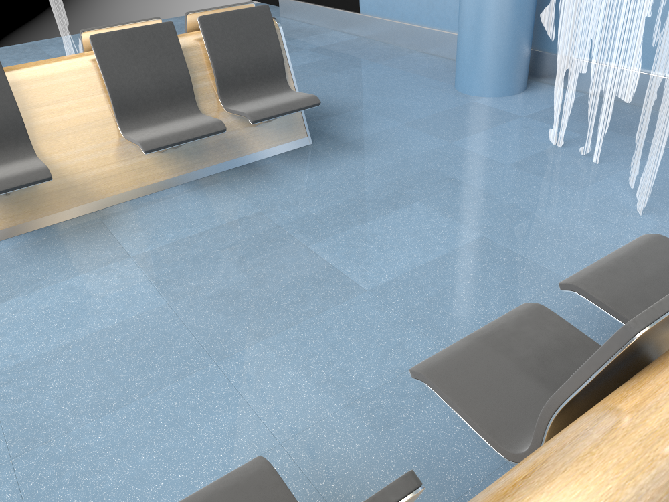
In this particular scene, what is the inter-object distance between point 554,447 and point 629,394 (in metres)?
0.19

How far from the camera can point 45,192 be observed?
130 inches

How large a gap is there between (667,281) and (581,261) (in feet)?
2.69

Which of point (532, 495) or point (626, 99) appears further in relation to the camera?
point (626, 99)

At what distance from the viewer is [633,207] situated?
3.14 metres

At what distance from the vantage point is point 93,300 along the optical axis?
2.68 meters

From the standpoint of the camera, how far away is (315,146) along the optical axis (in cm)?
409

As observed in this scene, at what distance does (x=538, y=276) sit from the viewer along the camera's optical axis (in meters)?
2.65

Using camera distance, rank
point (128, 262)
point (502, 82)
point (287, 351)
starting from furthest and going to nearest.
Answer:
point (502, 82), point (128, 262), point (287, 351)

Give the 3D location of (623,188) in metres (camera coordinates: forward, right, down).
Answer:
(3.32, 1.62, -0.35)

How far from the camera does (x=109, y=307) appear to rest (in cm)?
263

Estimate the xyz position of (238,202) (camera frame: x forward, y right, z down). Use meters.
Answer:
(3.43, -0.56, -0.28)

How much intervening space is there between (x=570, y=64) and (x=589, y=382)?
117 inches

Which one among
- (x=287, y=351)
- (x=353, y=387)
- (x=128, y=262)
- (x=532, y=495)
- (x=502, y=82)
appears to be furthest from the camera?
(x=502, y=82)

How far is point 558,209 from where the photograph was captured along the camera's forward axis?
124 inches

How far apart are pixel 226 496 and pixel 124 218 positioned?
2.35 m

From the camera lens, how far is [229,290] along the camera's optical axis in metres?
2.69

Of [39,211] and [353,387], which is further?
[39,211]

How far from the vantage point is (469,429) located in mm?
1950

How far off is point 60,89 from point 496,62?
3.13 metres

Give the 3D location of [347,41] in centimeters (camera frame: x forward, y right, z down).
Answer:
(668, 15, -236)

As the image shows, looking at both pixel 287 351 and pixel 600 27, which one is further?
pixel 600 27

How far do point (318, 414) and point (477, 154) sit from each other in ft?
7.71
